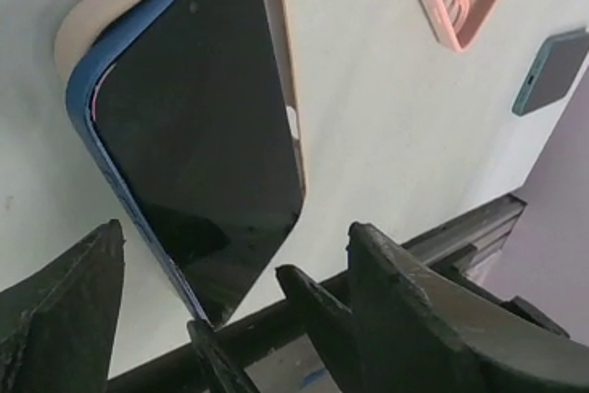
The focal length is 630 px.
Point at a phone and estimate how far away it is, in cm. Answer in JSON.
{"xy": [559, 62], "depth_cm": 55.9}
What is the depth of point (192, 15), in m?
0.164
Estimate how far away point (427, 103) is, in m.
0.377
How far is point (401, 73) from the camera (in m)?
0.325
